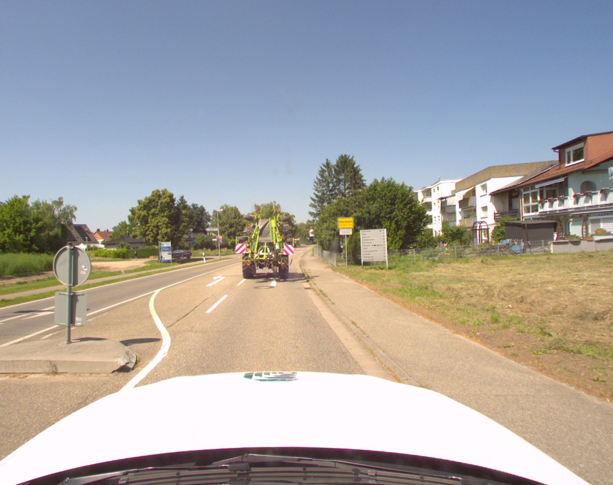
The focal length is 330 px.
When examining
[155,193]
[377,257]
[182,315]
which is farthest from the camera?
[155,193]

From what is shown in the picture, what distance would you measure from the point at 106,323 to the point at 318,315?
180 inches

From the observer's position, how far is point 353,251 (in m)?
22.3

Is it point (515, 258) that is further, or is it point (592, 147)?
point (592, 147)

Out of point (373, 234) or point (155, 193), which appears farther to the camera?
point (155, 193)

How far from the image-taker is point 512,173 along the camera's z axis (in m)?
40.8

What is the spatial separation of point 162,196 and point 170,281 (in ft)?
99.5

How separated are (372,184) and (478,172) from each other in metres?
25.4

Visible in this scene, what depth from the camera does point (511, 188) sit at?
36.0 metres

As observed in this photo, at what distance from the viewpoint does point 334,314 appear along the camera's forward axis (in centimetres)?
765

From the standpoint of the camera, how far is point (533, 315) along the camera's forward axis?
21.3 feet

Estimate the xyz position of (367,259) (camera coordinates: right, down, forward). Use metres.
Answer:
(3.34, 0.99, 19.33)

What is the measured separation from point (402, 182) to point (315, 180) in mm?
45106

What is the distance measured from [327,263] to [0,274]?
23.2 meters

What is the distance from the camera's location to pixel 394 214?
24739mm

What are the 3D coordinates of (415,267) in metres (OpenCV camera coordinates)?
(6.25, 1.49, 20.38)

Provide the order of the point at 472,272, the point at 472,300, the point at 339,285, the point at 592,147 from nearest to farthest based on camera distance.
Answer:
the point at 472,300
the point at 339,285
the point at 472,272
the point at 592,147

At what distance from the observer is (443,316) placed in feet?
21.7

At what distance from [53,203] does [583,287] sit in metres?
73.2

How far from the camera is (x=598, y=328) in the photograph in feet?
18.2

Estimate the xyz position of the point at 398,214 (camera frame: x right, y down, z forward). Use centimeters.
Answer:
(674, -206, 2589)

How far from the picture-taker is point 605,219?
80.2 feet

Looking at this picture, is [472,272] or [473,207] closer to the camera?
[472,272]
